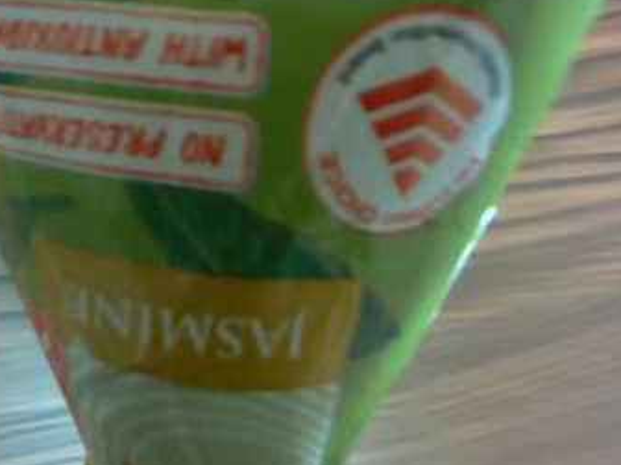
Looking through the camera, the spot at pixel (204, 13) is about 9.5cm away.
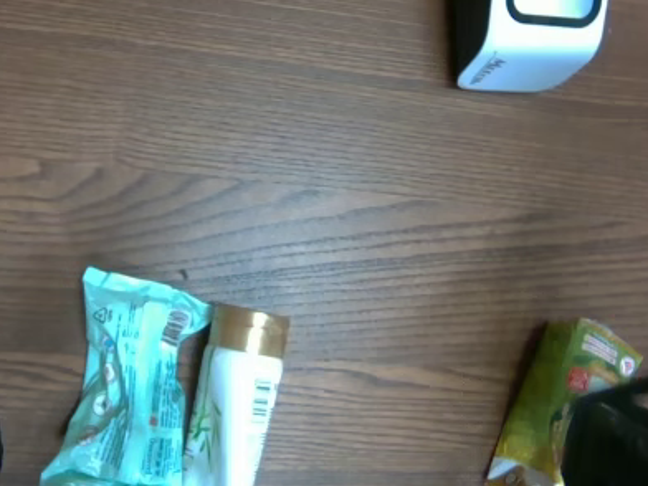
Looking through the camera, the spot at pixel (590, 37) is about 38.2cm away.
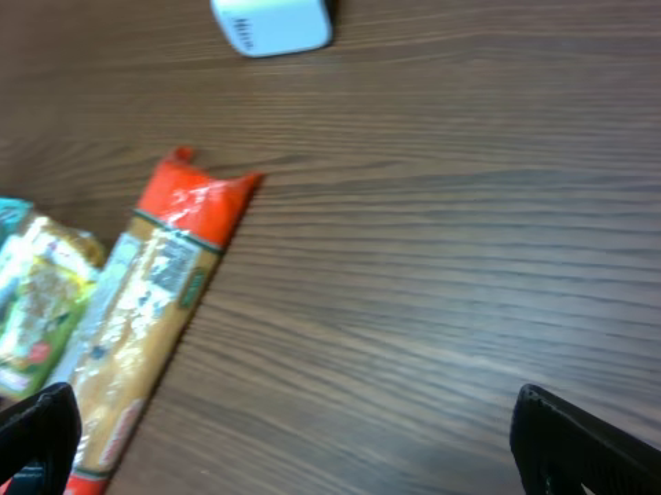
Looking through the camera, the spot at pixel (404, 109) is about 32.8cm away.
